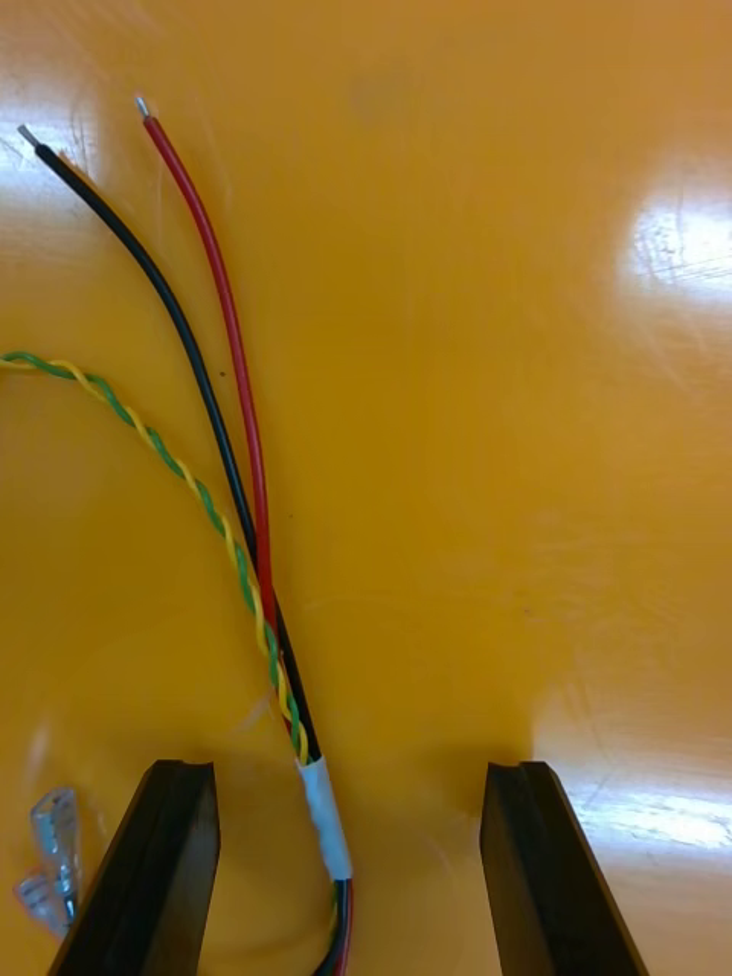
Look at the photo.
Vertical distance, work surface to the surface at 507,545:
0 cm
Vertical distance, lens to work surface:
9 cm
